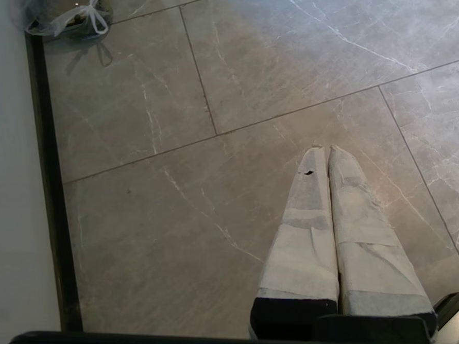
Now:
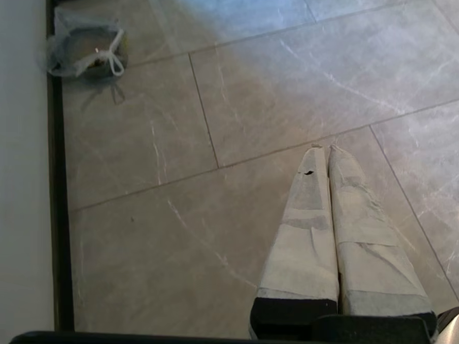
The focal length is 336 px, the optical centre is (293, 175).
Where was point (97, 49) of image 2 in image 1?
[76, 3]
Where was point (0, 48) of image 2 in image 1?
out of view
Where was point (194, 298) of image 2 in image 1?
[197, 271]
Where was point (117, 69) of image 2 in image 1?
[100, 27]
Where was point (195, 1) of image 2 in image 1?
out of view
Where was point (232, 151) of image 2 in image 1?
[231, 116]
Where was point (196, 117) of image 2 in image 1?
[191, 79]
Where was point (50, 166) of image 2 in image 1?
[38, 136]
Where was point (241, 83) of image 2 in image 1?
[238, 40]
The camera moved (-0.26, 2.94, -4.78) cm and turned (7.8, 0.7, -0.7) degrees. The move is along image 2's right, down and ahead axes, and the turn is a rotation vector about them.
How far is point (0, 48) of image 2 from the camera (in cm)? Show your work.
In image 1: out of view, so can't triangulate
Depth ≈ 73.5 cm
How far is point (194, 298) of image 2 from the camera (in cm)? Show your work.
In image 1: (197, 271)
Lens distortion: small
Corrected for the turn = (197, 271) rotated by (-7.8, -0.7, 0.7) degrees = (186, 322)
Shift in y = 322 - 298 = 24 px
Pixels from centre = 322 - 175 = 147 px
Depth = (focal length * move down - pixels from centre * move ahead) / shift = (336 * 2.94 - 147 * (-4.78)) / 24 = (987.84 - (-702.66)) / 24 = 1690.5 / 24 = 70.4 cm
